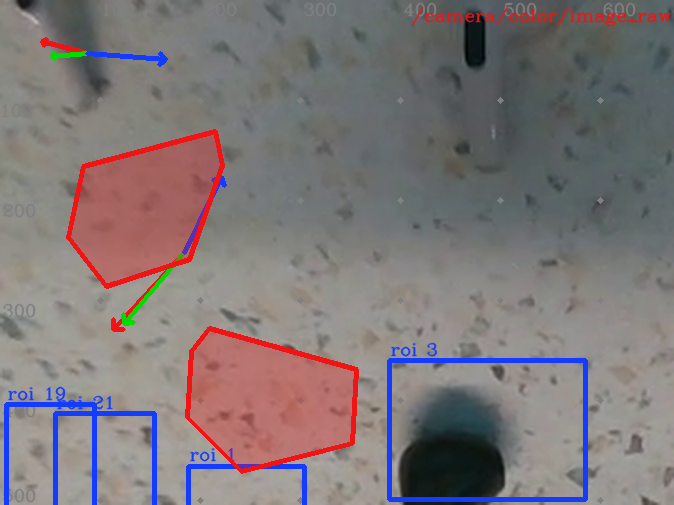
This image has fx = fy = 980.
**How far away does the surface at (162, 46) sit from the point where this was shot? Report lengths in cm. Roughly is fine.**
approx. 16 centimetres

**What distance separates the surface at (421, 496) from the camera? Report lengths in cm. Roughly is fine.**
approx. 15 centimetres

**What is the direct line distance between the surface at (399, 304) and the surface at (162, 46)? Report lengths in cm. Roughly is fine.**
approx. 6 centimetres

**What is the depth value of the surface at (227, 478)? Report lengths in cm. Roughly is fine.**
approx. 16 centimetres

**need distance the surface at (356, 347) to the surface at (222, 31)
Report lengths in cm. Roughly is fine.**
approx. 5 centimetres

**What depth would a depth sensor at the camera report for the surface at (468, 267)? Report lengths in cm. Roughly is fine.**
approx. 15 centimetres

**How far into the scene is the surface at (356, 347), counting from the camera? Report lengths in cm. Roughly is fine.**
approx. 16 centimetres

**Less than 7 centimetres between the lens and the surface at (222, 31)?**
no

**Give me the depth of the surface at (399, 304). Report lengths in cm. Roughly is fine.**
approx. 15 centimetres

